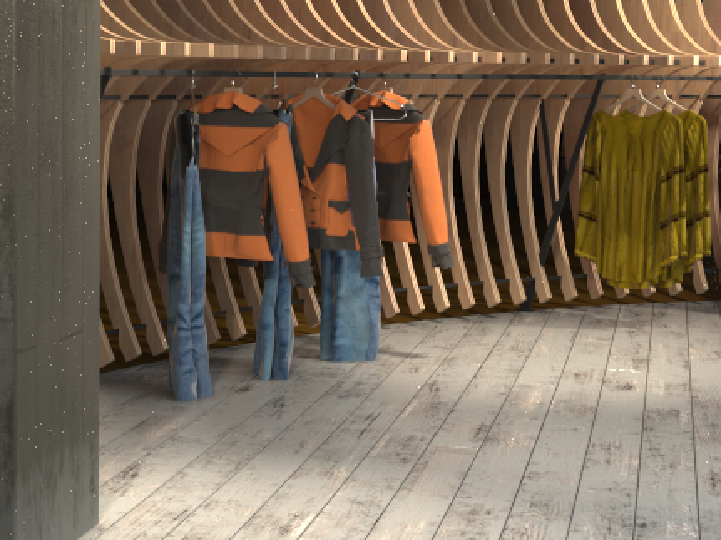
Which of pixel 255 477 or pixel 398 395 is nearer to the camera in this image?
pixel 255 477

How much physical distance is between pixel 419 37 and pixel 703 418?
291 centimetres

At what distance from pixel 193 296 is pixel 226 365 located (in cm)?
90

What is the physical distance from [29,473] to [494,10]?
564cm

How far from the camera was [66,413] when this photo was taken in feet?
14.3

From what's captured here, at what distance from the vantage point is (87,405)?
453 cm

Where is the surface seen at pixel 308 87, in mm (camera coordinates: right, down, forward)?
(-276, -971, 7897)

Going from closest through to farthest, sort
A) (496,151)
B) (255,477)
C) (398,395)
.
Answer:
(255,477), (398,395), (496,151)

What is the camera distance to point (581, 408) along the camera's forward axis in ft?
21.6

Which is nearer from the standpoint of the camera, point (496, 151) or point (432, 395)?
point (432, 395)

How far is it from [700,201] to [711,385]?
1.76 metres

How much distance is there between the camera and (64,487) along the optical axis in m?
4.38

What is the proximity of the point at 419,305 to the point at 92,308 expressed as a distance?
4163mm

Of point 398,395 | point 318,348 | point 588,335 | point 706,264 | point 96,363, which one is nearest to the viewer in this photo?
point 96,363

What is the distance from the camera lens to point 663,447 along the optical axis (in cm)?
596

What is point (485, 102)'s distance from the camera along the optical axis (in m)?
8.85

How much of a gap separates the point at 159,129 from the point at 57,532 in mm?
3228

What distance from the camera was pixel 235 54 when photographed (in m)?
6.46

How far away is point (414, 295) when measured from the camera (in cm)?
856

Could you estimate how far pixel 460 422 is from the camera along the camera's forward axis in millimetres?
6257

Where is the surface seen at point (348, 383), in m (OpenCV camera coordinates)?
(-0.06, 0.52, 6.95)

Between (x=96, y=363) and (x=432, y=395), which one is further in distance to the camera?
(x=432, y=395)

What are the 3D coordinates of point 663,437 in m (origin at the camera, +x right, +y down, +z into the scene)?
(1.19, 0.66, 6.12)
